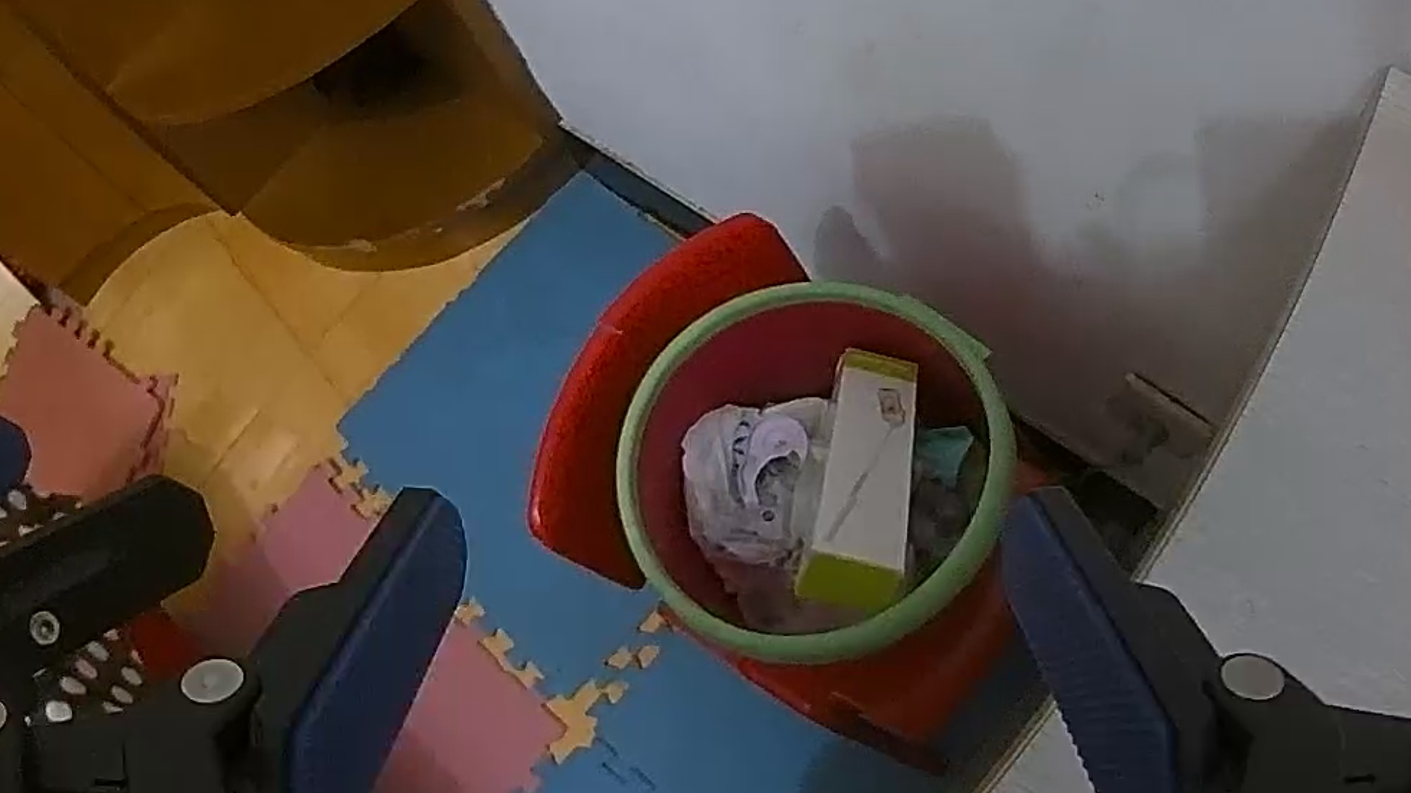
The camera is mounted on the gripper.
Can you estimate how wide the white-and-green box actually is? Round it.
2 inches

What depth does the camera see the blue foam mat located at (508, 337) at? Round it.
42 inches

Looking at this photo, what's the depth of the red bin? Round it.
22 inches

